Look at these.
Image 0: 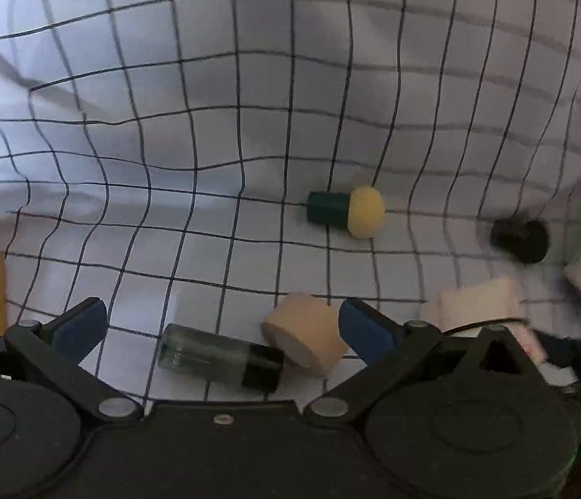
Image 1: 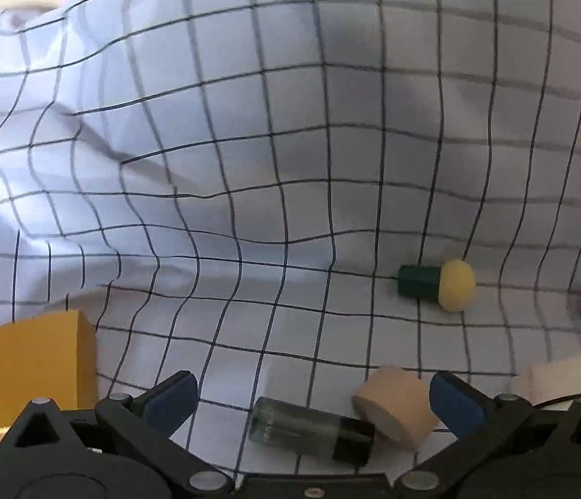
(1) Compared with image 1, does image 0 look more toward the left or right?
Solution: Right.
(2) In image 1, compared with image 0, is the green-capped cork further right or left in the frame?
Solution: Right.
